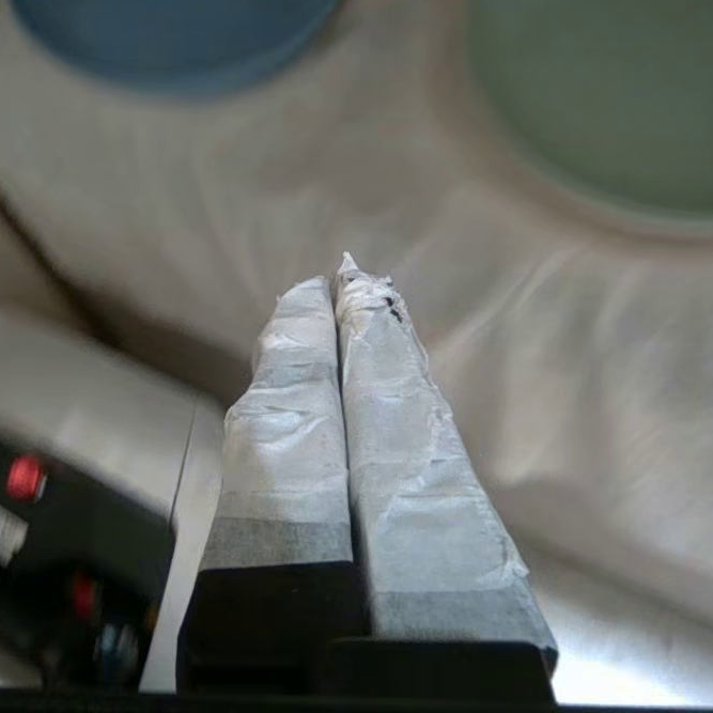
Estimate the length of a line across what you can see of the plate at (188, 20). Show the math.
Actual size ~ 17.9 cm
Edges: (16, 20), (328, 20)
Size in the image = 328 - 16 = 312 px
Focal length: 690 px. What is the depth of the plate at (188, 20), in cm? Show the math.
Distance = focal length * actual size / size in the image = 690 * 17.9 / 312 = 39.6 cm
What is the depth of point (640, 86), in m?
0.335
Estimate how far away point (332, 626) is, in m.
0.069
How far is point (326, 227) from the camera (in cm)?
36.0
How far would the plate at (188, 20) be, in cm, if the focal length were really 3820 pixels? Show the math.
Distance = focal length * actual size / size in the image = 3820 * 17.9 / 312 = 219.2 cm
